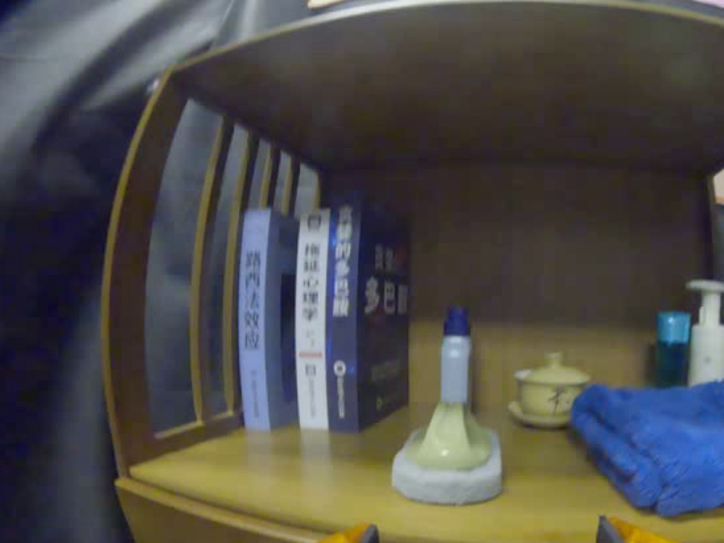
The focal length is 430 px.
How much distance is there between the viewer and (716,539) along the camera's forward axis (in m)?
0.124

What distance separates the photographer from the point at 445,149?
0.526 m

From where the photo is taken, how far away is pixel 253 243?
0.442 m

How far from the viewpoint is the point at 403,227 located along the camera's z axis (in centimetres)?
54.5

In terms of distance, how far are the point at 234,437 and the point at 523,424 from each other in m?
0.297

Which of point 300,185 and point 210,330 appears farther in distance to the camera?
point 300,185

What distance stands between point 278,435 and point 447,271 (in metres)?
0.309

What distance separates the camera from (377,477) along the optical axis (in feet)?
0.910

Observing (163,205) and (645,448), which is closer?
(645,448)

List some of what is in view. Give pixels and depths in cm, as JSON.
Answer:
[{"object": "countertop", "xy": [323, 480], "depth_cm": 27.5}]

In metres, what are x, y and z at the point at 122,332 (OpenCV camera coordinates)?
(-0.188, 0.038, 0.293)

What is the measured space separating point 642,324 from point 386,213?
35.1 centimetres

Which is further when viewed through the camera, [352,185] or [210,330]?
[352,185]

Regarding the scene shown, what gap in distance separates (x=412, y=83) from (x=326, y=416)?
37.8 centimetres

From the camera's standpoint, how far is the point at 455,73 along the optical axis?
350mm

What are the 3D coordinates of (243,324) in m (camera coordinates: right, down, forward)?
(-0.122, 0.055, 0.430)

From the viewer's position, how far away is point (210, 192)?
404 millimetres

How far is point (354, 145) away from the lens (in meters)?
0.533
